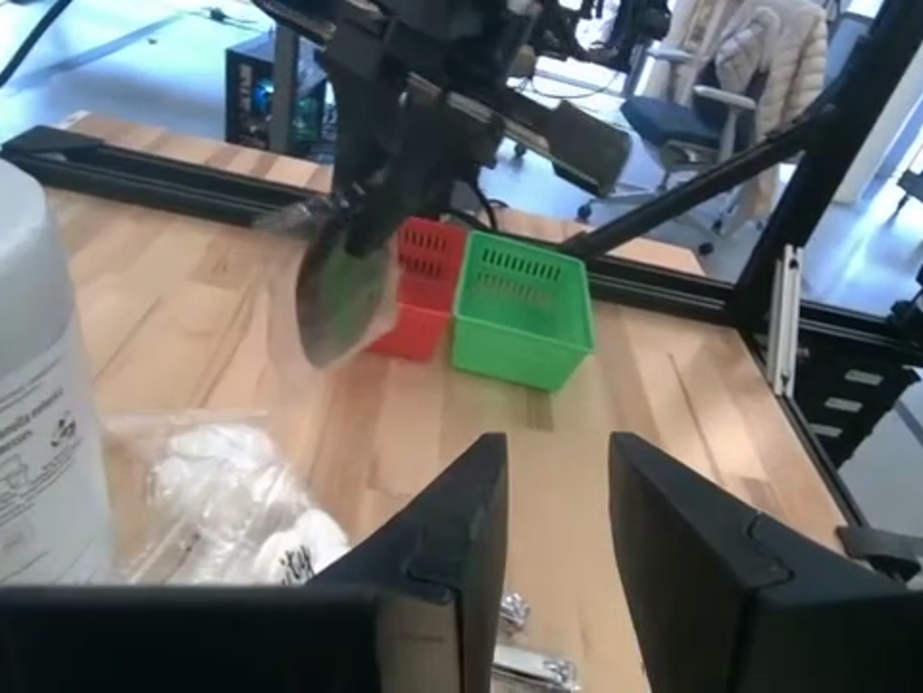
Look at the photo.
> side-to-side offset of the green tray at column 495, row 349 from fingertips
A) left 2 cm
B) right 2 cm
A) left 2 cm
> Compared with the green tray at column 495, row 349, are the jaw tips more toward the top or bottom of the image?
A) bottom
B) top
A) bottom
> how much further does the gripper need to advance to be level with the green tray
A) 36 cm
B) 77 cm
A) 36 cm
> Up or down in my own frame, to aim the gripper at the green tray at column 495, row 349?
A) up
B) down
B) down
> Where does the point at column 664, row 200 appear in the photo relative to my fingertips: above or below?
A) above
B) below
A) above
